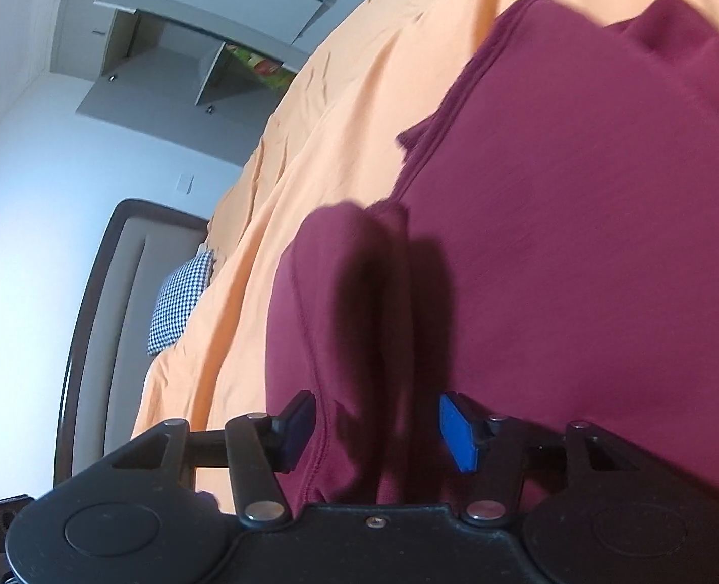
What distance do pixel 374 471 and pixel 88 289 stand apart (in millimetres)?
2045

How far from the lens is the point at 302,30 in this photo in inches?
79.86

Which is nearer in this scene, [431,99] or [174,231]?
[431,99]

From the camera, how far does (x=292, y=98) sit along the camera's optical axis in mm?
1168

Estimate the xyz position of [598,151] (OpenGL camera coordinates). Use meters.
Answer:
(0.082, 0.051, -0.108)

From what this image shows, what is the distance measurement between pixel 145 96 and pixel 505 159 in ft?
10.31

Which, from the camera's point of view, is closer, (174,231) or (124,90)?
(174,231)

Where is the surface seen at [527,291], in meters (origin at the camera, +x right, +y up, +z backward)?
(0.059, 0.001, -0.127)

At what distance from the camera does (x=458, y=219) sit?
15.9cm

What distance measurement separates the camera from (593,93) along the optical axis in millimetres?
110

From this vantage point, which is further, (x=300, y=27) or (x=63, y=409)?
(x=300, y=27)

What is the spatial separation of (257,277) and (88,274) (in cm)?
192.9

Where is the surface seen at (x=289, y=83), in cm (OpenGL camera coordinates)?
(-57.1, 166.5, -269.5)

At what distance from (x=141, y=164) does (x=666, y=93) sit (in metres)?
2.75

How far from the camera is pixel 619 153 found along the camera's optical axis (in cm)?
10.1

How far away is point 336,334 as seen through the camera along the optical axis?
13.2 cm

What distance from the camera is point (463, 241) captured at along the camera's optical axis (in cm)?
15.5

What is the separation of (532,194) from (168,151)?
2.80 meters

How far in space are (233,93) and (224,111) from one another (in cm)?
24.1

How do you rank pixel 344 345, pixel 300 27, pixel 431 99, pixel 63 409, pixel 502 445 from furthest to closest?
pixel 300 27 > pixel 63 409 > pixel 431 99 > pixel 344 345 > pixel 502 445

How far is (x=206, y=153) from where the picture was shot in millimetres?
2523

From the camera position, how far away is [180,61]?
8.531ft

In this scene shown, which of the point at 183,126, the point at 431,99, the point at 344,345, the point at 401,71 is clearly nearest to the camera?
the point at 344,345
